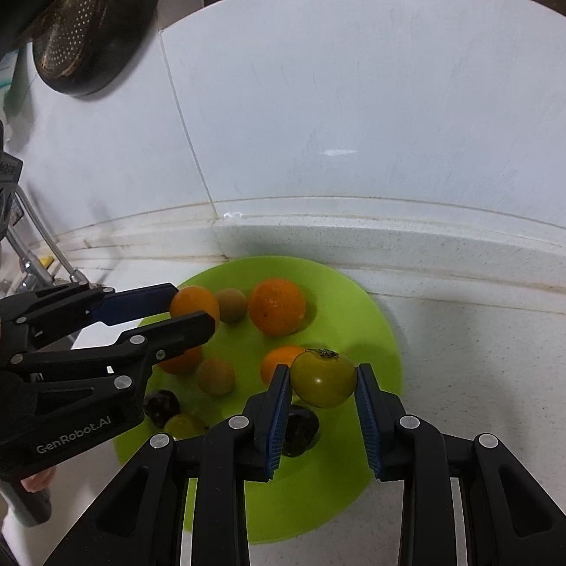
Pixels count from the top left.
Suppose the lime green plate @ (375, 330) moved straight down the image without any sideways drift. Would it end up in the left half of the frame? no
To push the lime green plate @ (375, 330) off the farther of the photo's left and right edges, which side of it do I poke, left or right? right
